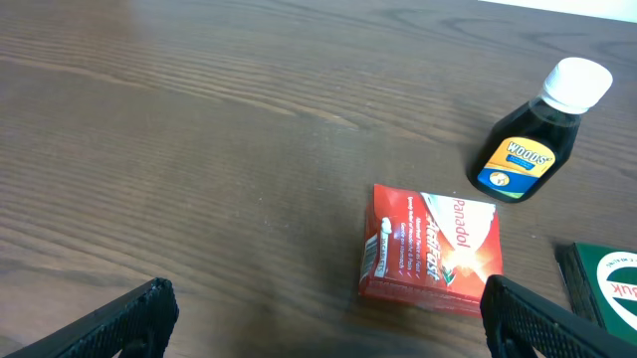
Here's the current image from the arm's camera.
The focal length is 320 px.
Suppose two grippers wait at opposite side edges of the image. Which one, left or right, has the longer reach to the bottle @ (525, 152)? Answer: Left.
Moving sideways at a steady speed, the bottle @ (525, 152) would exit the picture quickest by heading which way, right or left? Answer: Right.
